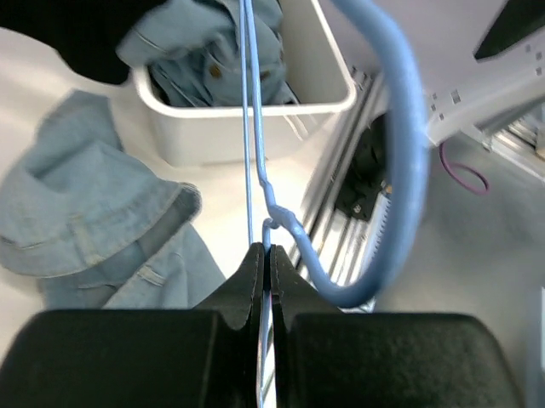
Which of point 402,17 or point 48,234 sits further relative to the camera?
point 402,17

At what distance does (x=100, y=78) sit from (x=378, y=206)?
0.46 m

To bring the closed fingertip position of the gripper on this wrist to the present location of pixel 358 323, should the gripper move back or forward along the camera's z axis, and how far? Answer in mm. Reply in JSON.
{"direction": "back", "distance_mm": 116}

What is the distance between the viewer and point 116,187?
382 millimetres

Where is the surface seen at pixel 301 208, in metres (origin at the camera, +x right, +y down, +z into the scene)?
(0.046, 0.003, 0.546)

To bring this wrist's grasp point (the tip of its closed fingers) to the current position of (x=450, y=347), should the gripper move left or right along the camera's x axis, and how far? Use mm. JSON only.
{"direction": "right", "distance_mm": 19}

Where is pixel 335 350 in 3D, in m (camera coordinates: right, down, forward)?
(0.006, 0.014, 0.031)

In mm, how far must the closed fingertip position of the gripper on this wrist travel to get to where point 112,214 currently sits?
280

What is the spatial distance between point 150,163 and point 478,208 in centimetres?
62.9

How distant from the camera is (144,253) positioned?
1.287 ft

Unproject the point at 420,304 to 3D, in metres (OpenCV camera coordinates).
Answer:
(0.242, 0.161, 0.544)

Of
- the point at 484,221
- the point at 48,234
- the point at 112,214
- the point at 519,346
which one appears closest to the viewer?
the point at 48,234

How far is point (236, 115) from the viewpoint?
0.38 meters

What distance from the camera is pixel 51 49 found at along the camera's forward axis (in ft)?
1.68

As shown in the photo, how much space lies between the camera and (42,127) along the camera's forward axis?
348mm

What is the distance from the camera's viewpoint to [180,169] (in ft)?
1.65

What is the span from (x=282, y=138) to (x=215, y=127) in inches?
4.66

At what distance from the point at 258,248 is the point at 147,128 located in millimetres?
445

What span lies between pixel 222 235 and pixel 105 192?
0.17 meters

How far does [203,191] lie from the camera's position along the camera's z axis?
0.50 m

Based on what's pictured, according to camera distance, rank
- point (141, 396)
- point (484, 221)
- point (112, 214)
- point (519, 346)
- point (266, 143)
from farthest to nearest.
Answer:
point (484, 221) → point (519, 346) → point (266, 143) → point (112, 214) → point (141, 396)

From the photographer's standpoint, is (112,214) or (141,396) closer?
(141,396)

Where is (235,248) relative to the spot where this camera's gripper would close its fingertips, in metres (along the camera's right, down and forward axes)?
(-0.054, 0.041, 0.335)

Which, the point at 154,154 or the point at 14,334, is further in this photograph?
the point at 154,154

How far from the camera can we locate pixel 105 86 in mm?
515

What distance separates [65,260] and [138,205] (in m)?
0.09

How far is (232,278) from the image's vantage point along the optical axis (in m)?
0.10
